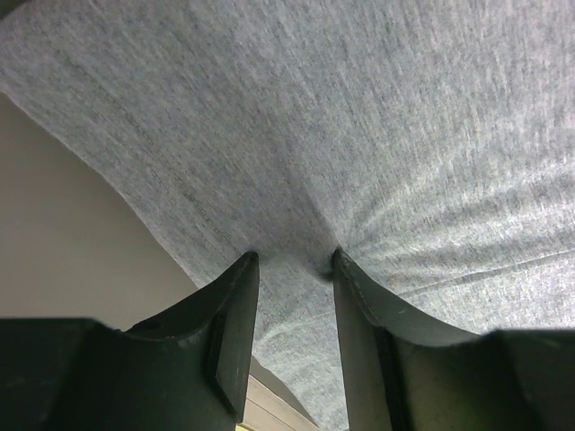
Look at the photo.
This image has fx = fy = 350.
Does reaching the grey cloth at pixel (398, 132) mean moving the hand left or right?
right
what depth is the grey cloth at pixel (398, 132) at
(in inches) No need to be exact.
4 inches
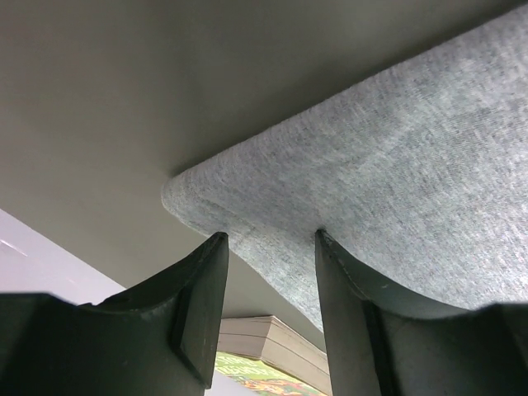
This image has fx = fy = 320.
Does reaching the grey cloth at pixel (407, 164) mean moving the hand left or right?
right
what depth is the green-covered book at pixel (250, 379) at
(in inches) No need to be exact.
12 inches
